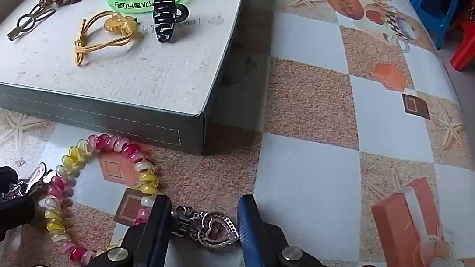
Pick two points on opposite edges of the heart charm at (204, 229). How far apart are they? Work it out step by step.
Real size ≈ 1.7 cm
Edge pixels: (202, 246), (208, 211)
Size in the image = √((208 − 202)² + (246 − 211)²) = 36 px
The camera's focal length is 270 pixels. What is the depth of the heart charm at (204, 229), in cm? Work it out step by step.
Depth = focal length × real size / size in the image = 270 × 1.7 / 36 = 12.8 cm
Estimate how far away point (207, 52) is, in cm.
18.2
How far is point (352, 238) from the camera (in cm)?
11.7
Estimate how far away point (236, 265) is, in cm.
11.5
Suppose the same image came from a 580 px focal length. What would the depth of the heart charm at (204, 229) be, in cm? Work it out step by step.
Depth = focal length × real size / size in the image = 580 × 1.7 / 36 = 27.4 cm
